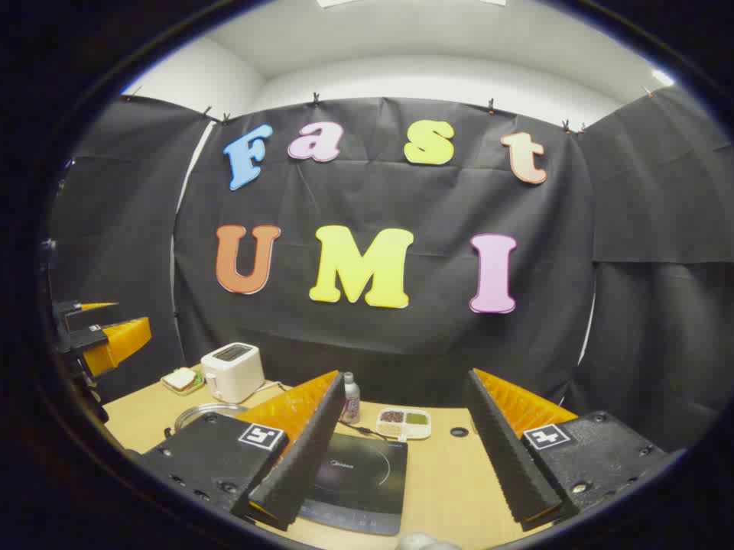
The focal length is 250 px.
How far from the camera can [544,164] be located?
2.348 feet

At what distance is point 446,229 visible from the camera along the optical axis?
796mm

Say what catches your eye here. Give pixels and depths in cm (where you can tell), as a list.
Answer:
- divided snack tray (404, 422): 58.3 cm
- cooktop (362, 473)
- white toaster (232, 370): 60.7 cm
- small bottle (351, 397)

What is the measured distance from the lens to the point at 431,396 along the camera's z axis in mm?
765

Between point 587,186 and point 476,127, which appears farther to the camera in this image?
point 476,127

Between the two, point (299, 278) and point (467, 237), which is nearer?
point (467, 237)

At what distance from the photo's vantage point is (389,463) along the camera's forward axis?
0.38 m

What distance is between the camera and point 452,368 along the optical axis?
752mm

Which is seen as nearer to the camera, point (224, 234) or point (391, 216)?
point (391, 216)

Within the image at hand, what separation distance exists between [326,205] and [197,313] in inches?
32.61

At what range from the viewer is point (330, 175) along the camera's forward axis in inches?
35.48

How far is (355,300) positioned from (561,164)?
41.04 inches

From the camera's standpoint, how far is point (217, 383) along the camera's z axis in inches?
22.57

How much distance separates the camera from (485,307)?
28.63 inches

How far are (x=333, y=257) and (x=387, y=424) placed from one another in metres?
0.64

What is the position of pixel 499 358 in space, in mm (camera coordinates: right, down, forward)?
(450, 331, 713)

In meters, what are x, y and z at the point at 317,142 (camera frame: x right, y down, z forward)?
(-0.241, -0.665, 0.932)

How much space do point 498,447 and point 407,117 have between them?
1203mm
